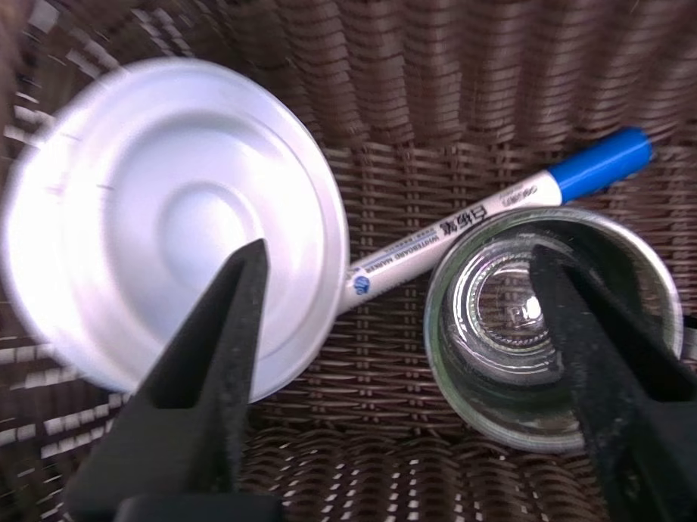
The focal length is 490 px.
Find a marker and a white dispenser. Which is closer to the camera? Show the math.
Marker: at (427, 247), depth ~ 20.5 cm
White dispenser: at (172, 226), depth ~ 15.5 cm
Depths: 15.5 < 20.5
Closer to the camera: white dispenser
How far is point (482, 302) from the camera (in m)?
0.21
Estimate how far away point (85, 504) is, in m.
0.07
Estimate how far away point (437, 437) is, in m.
0.21
